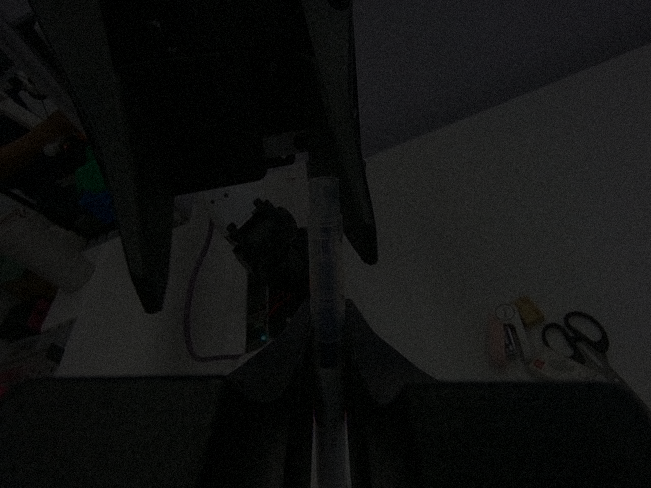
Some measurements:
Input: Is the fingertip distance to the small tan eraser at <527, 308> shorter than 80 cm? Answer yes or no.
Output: yes
